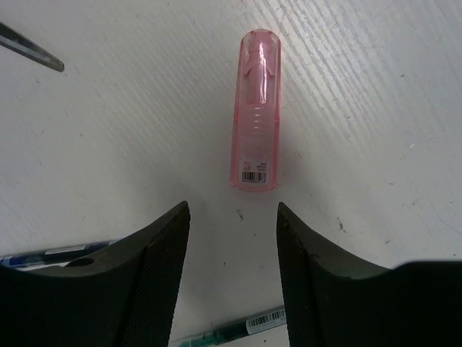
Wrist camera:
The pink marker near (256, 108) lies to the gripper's right.
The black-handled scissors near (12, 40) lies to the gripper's left.
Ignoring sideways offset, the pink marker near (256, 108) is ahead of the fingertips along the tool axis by 4cm.
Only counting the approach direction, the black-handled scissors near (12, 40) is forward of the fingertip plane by 8cm.
